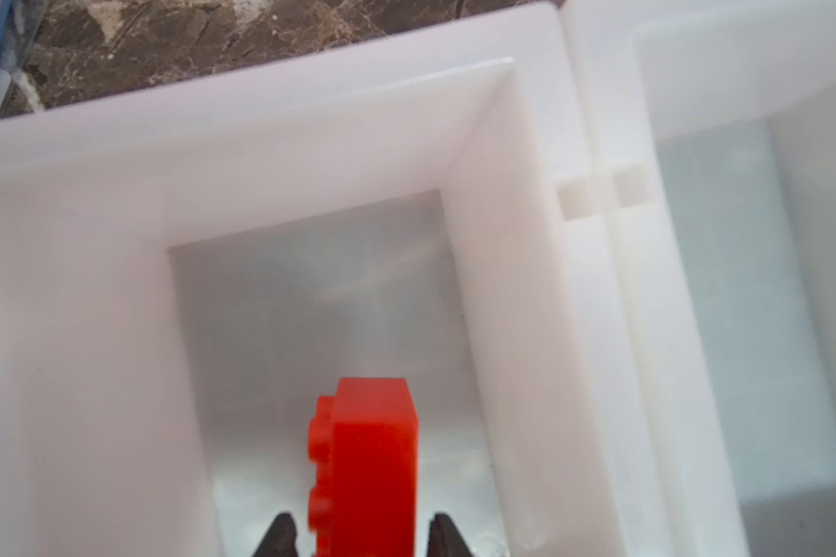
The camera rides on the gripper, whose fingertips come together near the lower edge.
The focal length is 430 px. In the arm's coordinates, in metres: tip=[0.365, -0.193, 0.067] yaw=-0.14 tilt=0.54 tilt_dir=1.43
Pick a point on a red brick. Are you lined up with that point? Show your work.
Red brick: pixel (369, 474)
Going straight down, the gripper lands at: (356, 542)
Gap right in the image ≈ 0.003 m
Gap up in the image ≈ 0.016 m
Image right, in the arm's axes = (cos(yaw), sin(yaw)) = (cos(-0.14), sin(-0.14)) = (0.990, -0.140)
Image up, in the arm's axes = (-sin(yaw), cos(yaw)) = (0.140, 0.990)
Move = gap right × image right + gap up × image up = 0.003 × (0.990, -0.140) + 0.016 × (0.140, 0.990) = (0.005, 0.015) m
New position = tip + move = (0.365, -0.193) + (0.005, 0.015) = (0.370, -0.178) m
Distance to move = √(0.005² + 0.015²) = 0.016 m
Lined up (within 0.02 m)? 0.016 < 0.02, so yes
